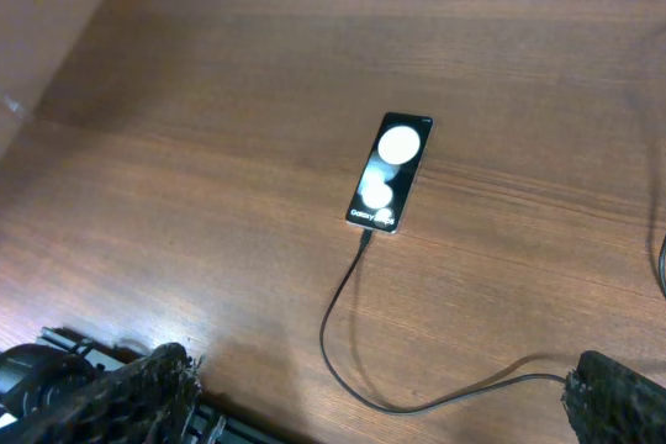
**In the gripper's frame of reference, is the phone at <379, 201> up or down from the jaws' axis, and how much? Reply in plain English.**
In the gripper's own frame, the vertical correction needed to align with the phone at <379, 201> is 116 mm down.

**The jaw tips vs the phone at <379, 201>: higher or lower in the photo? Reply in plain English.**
In the photo, the jaw tips appear lower than the phone at <379, 201>.

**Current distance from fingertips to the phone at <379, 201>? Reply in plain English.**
The phone at <379, 201> is located 414 mm from the end effector's fingertips.

